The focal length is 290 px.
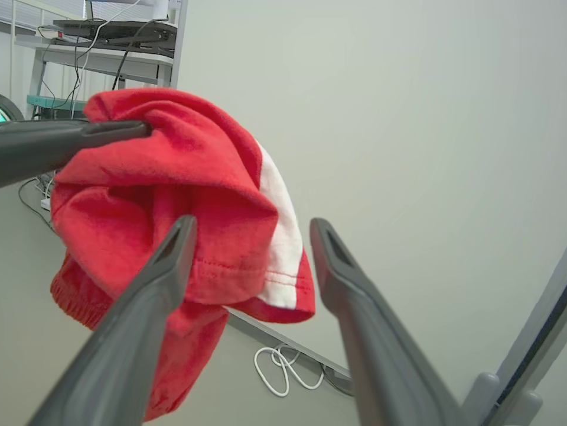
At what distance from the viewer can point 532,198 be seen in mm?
560

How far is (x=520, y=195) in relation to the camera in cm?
56.6

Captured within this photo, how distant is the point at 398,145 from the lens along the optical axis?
629 millimetres

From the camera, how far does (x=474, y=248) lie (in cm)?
61.2

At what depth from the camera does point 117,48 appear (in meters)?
0.996

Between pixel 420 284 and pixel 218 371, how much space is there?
0.546 m

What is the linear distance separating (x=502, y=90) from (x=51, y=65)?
191.9cm

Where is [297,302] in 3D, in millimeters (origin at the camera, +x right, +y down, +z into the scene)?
(6, 43, 141)

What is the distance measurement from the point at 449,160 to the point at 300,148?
1.022 ft

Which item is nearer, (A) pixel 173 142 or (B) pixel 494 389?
(A) pixel 173 142

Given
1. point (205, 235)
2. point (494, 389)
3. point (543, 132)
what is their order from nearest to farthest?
point (205, 235)
point (543, 132)
point (494, 389)

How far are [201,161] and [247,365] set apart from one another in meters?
0.816

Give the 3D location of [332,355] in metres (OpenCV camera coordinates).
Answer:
(0.126, 0.378, 0.782)

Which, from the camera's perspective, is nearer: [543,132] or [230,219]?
[230,219]

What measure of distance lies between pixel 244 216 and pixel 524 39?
65.9 cm

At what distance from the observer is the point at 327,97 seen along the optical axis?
665 millimetres

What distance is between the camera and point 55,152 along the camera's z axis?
0.379ft

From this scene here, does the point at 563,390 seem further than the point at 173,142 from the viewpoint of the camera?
Yes

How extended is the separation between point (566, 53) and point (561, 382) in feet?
2.023

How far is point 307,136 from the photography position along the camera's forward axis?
700 millimetres

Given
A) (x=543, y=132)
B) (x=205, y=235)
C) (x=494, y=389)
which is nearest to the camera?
(x=205, y=235)

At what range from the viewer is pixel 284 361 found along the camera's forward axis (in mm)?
831

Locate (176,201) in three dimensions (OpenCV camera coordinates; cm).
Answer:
(-4.6, -0.5, 12.1)
